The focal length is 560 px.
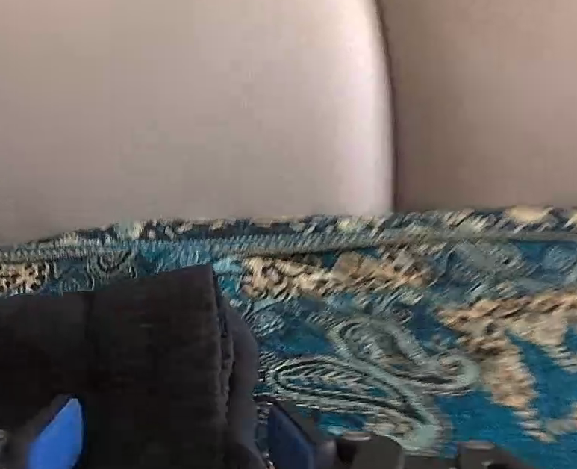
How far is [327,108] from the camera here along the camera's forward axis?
36.6cm

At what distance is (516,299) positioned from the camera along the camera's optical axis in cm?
27.0

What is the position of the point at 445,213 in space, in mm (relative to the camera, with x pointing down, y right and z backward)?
(-15, 109, -374)

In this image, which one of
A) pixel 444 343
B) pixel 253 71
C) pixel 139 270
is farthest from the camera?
pixel 253 71

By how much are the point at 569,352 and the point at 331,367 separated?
11.0 centimetres

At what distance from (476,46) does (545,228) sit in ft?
0.434

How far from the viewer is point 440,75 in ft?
1.219

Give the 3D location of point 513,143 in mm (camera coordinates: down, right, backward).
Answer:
(-67, 164, -374)

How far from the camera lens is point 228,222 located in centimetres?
36.0

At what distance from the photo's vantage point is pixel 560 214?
0.368 meters

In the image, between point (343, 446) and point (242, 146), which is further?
point (242, 146)

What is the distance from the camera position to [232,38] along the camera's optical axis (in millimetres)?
351

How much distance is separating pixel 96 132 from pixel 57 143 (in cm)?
2.8

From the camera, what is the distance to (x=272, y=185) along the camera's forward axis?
37.1 cm

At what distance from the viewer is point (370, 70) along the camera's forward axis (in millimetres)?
372

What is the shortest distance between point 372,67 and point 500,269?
0.163 metres

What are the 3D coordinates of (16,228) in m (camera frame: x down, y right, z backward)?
(-0.006, -0.190, -0.356)

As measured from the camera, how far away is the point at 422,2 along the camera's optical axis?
1.207 feet

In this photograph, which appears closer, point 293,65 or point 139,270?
point 139,270

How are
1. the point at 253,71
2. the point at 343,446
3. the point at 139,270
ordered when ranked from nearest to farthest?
the point at 343,446 → the point at 139,270 → the point at 253,71

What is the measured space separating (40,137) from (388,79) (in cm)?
24.3

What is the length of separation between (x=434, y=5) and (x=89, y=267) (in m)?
0.296

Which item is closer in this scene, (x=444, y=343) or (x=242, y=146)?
(x=444, y=343)
